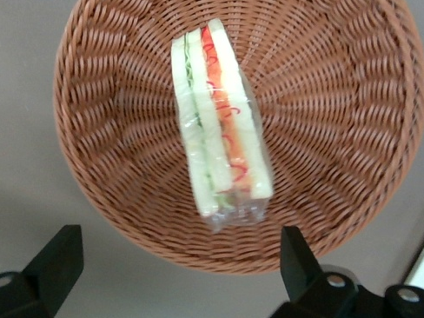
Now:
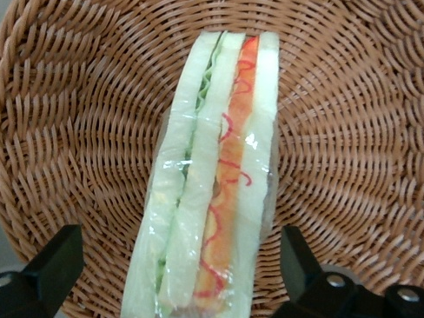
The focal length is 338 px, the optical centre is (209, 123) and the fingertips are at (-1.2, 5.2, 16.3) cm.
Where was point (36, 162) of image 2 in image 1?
[112, 176]
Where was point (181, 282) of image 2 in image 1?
[223, 178]
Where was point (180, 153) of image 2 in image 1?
[192, 115]
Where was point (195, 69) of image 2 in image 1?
[179, 64]
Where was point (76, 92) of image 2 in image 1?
[114, 120]
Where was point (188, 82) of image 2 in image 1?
[178, 74]
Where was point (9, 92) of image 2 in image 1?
[76, 137]
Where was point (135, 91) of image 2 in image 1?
[151, 100]
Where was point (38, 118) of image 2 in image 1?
[100, 147]
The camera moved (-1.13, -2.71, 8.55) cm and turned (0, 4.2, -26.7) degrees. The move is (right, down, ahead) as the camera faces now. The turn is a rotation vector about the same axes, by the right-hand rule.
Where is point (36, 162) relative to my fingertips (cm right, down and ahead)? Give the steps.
Match in image 1: (112, 176)
Lens distortion: small
With the camera's turn undone = (112, 176) rotated by (0, -4.2, 26.7) degrees = (71, 121)
Shift in y = 121 - 162 = -41 px
Pixels from centre = 121 - 123 = -2 px
Depth = (focal length × move down - pixels from centre × move ahead) / shift = (338 × (-2.71) - (-2) × 8.55) / (-41) = (-915.98 - (-17.1)) / (-41) = -898.88 / (-41) = 21.9 cm
Right of the camera = (x - centre x) × depth / focal length = (36 - 209) × 21.9 / 338 = -11.2 cm
Down from the camera = (y - centre y) × depth / focal length = (162 - 123) × 21.9 / 338 = 2.5 cm
From the fingertips = (right, down, depth) - fingertips = (-11.2, 2.5, 21.9) - (-1.2, 5.2, 16.3) = (-10.0, -2.7, 5.6) cm
Would the fingertips close on that exact spot? no
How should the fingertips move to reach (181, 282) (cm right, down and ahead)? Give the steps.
Match in image 1: (223, 178)
Lens distortion: small
With the camera's turn undone = (223, 178) rotated by (0, -4.2, 26.7) degrees = (173, 173)
Shift in y = 173 - 282 = -109 px
Pixels from centre = 173 - 123 = 50 px
Depth = (focal length × move down - pixels from centre × move ahead) / shift = (338 × (-2.71) - 50 × 8.55) / (-109) = (-915.98 - 427.5) / (-109) = -1343.48 / (-109) = 12.3 cm
Right of the camera = (x - centre x) × depth / focal length = (181 - 209) × 12.3 / 338 = -1.0 cm
Down from the camera = (y - centre y) × depth / focal length = (282 - 123) × 12.3 / 338 = 5.8 cm
From the fingertips = (right, down, depth) - fingertips = (-1.0, 5.8, 12.3) - (-1.2, 5.2, 16.3) = (0.2, 0.6, -4.0) cm
Would the fingertips close on that exact spot? maybe
